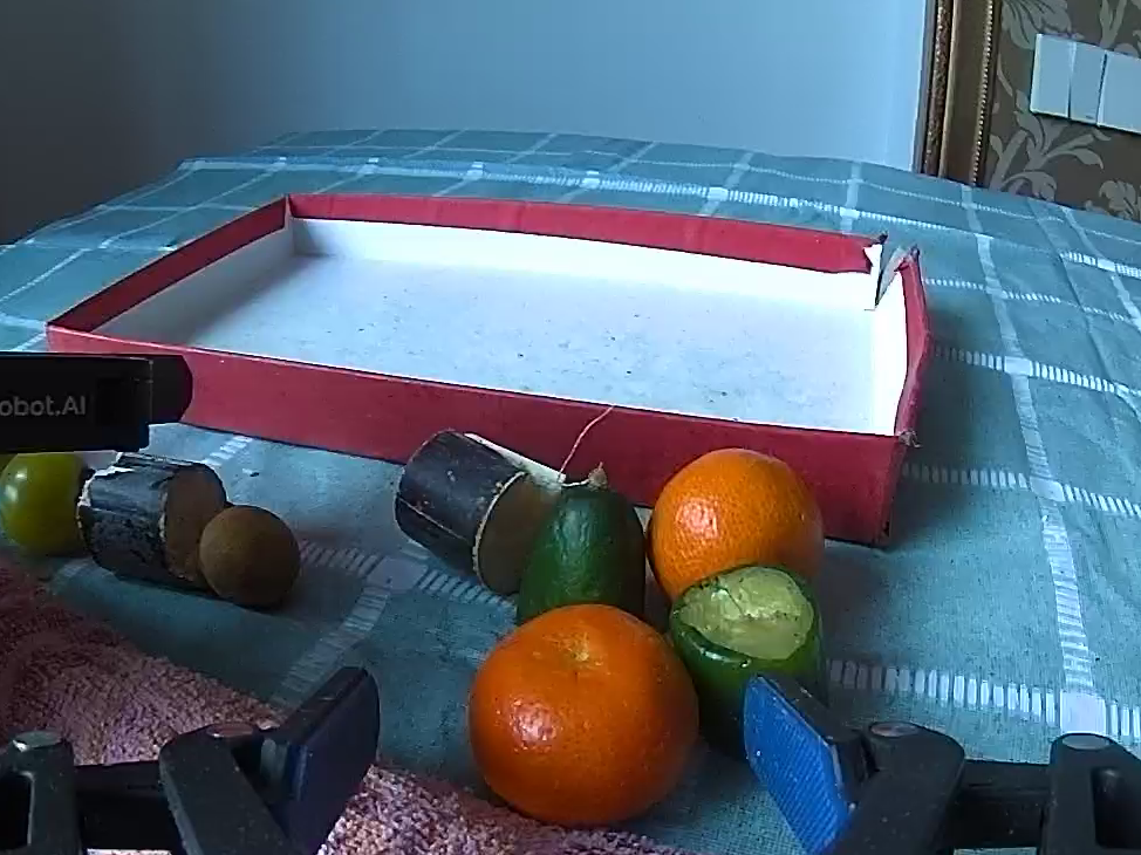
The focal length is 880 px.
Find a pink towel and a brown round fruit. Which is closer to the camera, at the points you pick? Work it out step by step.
Pink towel: at (125, 704), depth ≈ 16.4 cm
Brown round fruit: at (248, 558), depth ≈ 21.4 cm
Depths: 16.4 < 21.4
Closer: pink towel
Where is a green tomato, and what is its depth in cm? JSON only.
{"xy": [38, 499], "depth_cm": 22.8}
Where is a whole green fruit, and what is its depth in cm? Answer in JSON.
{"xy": [582, 552], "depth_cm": 19.7}
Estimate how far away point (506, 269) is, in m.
0.424
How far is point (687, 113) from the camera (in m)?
0.914
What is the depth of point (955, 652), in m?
0.203
